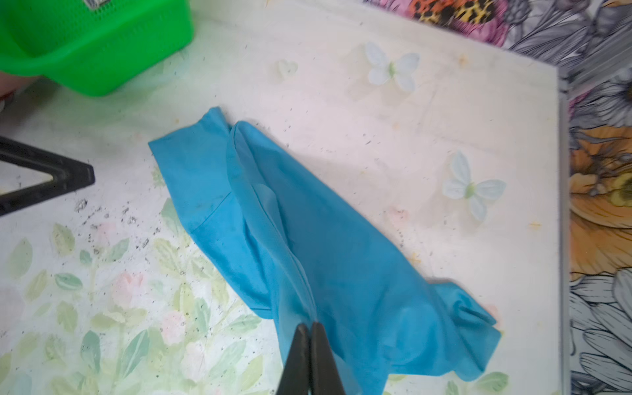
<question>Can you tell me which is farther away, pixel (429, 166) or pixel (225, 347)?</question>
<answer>pixel (429, 166)</answer>
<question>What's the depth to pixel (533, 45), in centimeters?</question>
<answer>44.7 centimeters</answer>
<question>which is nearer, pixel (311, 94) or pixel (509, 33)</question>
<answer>pixel (311, 94)</answer>
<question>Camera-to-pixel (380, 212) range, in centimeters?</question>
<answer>35.0 centimeters</answer>
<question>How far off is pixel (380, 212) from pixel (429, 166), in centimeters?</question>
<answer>12.0 centimeters</answer>
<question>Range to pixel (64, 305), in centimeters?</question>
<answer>28.3 centimeters</answer>
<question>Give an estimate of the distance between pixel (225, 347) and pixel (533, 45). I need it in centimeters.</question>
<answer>75.7 centimeters</answer>
